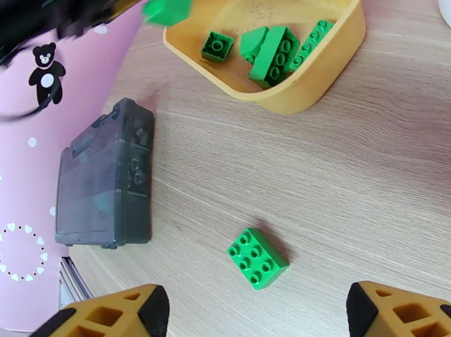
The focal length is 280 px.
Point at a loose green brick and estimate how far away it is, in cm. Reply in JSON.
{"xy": [259, 258], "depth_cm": 22.1}
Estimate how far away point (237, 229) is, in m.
0.263
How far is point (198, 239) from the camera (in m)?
0.287
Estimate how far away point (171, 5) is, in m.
0.136
